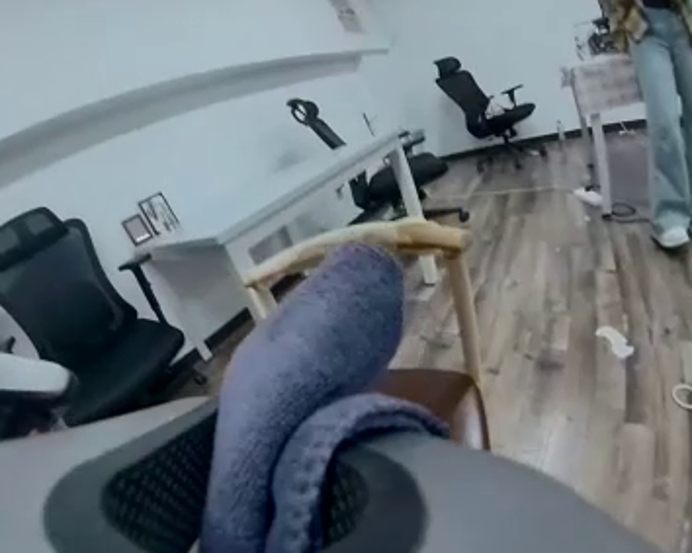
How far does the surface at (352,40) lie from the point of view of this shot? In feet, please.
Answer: Close to 8.3 feet.
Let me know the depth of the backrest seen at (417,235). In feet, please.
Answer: It's 1.4 feet away.
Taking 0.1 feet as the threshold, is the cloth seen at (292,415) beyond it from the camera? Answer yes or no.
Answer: yes
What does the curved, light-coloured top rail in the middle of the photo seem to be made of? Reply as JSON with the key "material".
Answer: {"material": "wood"}
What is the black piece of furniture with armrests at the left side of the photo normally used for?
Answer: Sitting on
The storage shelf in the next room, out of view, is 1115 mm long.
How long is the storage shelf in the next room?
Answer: The storage shelf is 1115 mm long.
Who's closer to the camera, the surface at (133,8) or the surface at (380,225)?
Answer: The surface at (380,225) is closer to the camera.
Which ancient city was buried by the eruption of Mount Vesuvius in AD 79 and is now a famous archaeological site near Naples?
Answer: The city was Pompeii.
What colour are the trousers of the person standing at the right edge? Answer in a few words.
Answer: Light blue
